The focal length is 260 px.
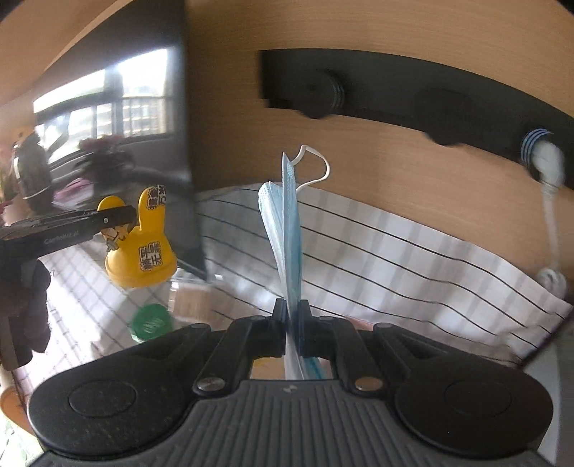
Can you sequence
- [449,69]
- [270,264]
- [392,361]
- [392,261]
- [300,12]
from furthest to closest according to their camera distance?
[270,264]
[392,261]
[300,12]
[449,69]
[392,361]

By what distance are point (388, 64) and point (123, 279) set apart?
360 millimetres

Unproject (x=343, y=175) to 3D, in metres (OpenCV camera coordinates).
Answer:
(0.076, -0.088, 0.351)

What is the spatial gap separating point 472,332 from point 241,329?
40.1 centimetres

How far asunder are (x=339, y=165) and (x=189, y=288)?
30.7 cm

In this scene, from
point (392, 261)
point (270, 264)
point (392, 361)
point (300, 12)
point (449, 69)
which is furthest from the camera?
point (270, 264)

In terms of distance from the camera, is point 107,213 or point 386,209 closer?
point 107,213

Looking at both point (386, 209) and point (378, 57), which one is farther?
point (386, 209)

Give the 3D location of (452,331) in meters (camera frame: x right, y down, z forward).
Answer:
(0.259, 0.144, 0.343)

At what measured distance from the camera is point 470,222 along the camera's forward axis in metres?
0.29

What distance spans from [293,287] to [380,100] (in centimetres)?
25.0

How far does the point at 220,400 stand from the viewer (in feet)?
0.16

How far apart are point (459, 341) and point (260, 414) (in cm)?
43.0

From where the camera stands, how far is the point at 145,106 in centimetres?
27.3

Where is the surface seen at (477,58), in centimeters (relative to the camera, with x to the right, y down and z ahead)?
(20.3, -19.5, 17.8)

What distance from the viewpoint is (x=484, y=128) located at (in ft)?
0.69

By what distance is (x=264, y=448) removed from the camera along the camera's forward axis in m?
0.04

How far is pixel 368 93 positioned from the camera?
260 millimetres

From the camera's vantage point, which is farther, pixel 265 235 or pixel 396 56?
pixel 265 235

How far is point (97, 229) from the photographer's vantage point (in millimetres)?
185

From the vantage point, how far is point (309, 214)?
15.93 inches

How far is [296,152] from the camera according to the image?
0.36 metres

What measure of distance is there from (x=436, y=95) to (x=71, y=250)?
2.481 ft
